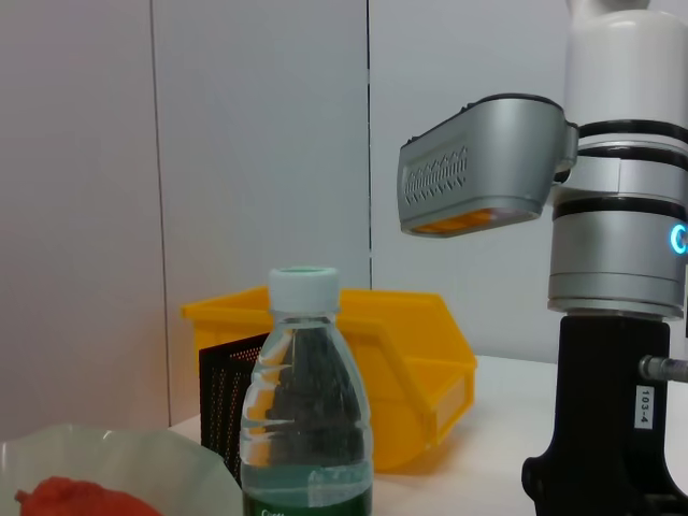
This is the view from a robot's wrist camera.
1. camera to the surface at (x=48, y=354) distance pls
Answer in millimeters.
509 mm
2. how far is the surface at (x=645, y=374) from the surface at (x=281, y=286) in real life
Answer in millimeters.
164 mm
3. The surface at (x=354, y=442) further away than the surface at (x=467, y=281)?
no
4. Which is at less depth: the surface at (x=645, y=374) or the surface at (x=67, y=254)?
the surface at (x=645, y=374)
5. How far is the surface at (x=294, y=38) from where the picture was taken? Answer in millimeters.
785 mm
